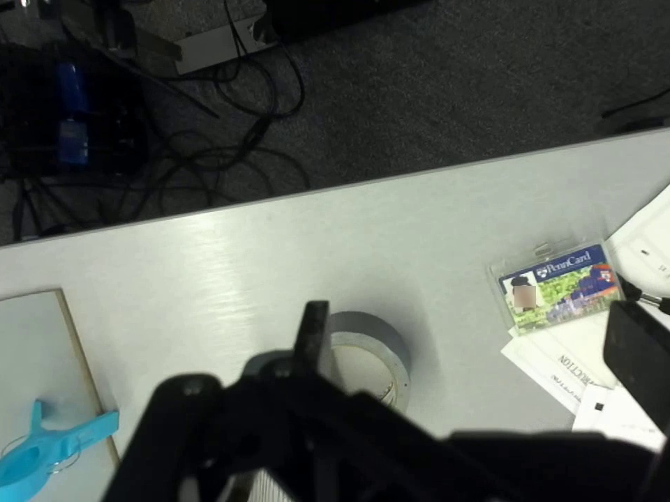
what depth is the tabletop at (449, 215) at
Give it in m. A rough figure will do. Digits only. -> 0.42
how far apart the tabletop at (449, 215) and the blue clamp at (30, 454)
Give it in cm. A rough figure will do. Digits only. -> 39
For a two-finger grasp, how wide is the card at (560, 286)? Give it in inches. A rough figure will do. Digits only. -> 2
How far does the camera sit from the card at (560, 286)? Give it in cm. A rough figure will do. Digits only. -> 42
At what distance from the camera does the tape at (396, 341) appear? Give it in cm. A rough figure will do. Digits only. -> 43
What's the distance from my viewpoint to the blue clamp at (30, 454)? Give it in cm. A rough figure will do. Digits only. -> 41
